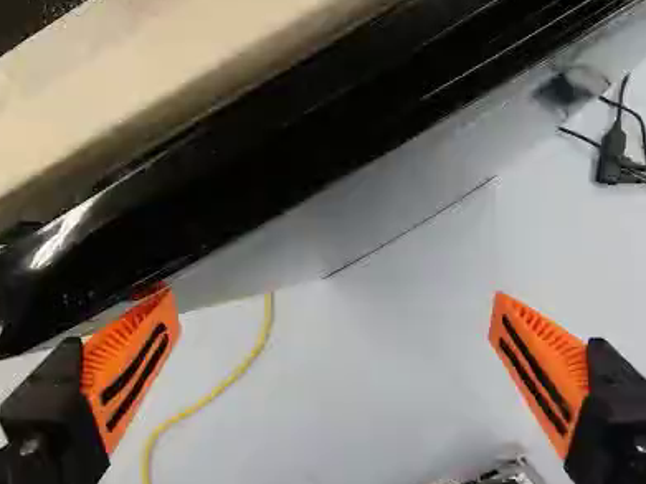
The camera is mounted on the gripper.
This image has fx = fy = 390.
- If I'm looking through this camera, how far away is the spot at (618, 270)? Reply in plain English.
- Looks like 84.7 centimeters.
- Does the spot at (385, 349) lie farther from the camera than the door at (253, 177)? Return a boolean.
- true
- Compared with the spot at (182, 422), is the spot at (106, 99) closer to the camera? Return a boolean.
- true
